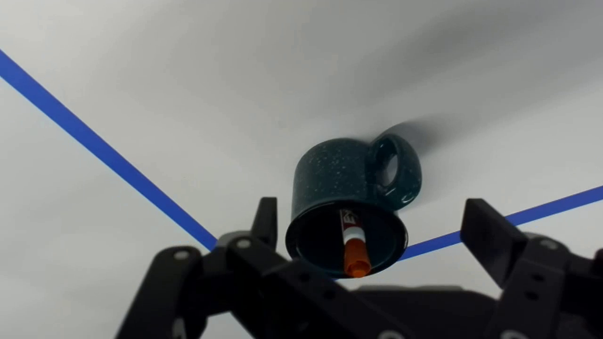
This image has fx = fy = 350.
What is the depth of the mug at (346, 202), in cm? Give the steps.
Physical span ≈ 9.1 cm
Edge pixels: (292, 195), (397, 210)
Span in pixels = sqrt((397 - 292)^2 + (210 - 195)^2) = 106 px
Depth = focal length * physical span / span in pixels = 350 * 9.1 / 106 = 30.0 cm
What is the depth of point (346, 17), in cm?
26.4
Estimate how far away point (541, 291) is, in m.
0.09
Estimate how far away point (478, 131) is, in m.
0.33
